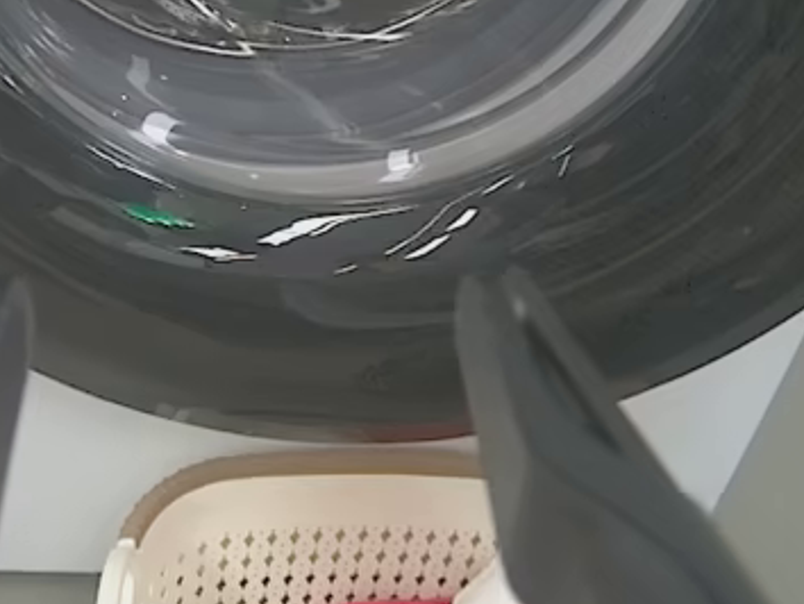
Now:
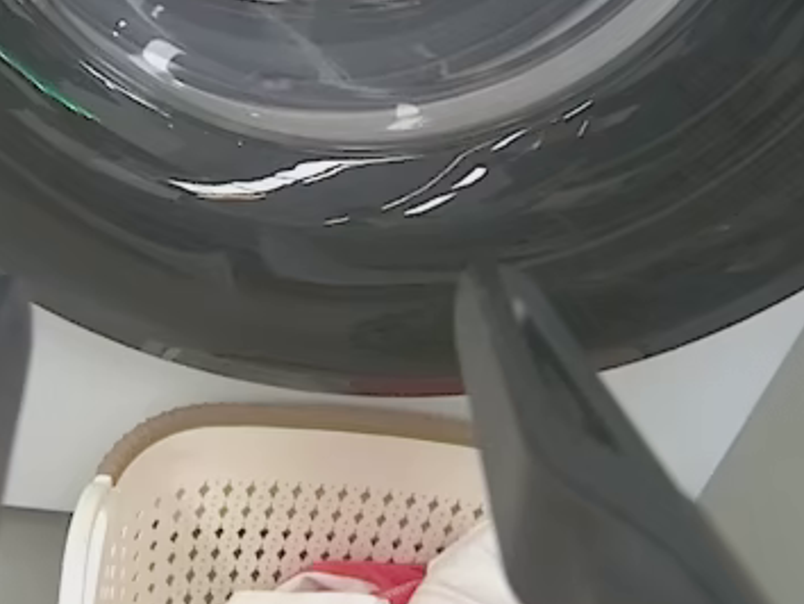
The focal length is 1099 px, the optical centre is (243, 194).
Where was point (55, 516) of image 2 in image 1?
[82, 579]
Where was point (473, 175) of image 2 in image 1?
[466, 217]
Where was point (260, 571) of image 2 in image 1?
out of view
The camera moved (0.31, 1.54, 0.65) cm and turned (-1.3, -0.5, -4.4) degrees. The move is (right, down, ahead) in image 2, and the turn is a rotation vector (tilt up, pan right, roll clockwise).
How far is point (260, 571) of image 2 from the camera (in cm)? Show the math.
Same point in image 1: out of view, so can't triangulate
Depth: about 62.5 cm
